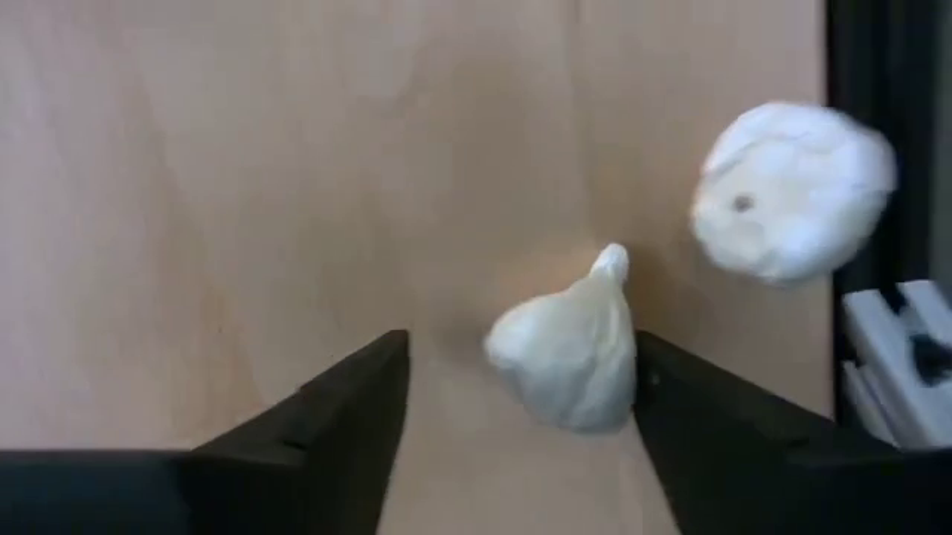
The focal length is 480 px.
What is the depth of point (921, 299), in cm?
11.0
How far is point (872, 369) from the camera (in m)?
0.109
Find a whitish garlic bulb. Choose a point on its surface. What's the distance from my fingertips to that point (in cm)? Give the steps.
Where the fingertips would meet: pixel (523, 355), depth ≈ 11.0 cm
Whitish garlic bulb: pixel (798, 173), depth ≈ 8.3 cm
Ahead = object depth - fingertip depth = 8.3 - 11.0 = -2.7 cm
Right of the fingertips ≈ 4.6 cm
Down from the fingertips ≈ -3.6 cm
Distance = √(ahead² + right² + down²) = √((-2.7)² + 4.6² + (-3.6)²) = 6.4 cm
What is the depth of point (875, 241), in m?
0.110
